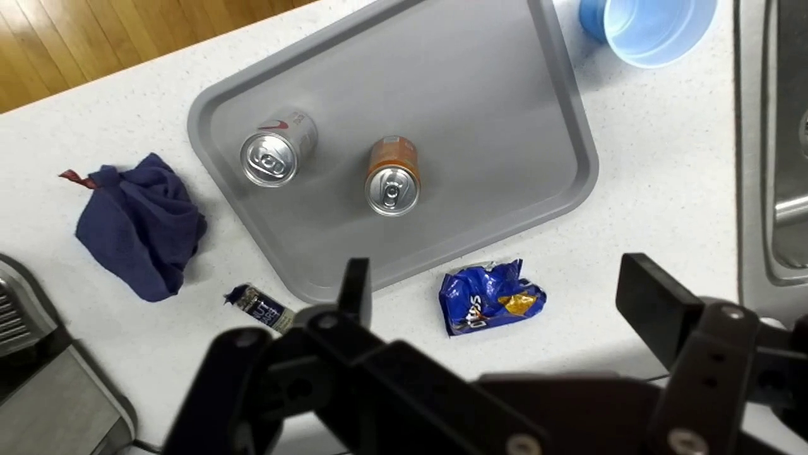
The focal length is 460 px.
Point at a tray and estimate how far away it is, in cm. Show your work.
Position in the image: (492, 95)
Edge pixels: (229, 205), (570, 67)
Apparent size = sqrt((570 - 229)^2 + (205 - 67)^2) = 368 px
Actual size ≈ 41.7 cm
Distance from the camera = focal length * actual size / apparent size = 460 * 41.7 / 368 = 52.1 cm
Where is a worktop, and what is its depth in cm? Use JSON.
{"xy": [656, 208], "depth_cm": 57.9}
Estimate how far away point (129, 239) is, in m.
0.50
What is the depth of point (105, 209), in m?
0.51
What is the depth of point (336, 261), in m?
0.60
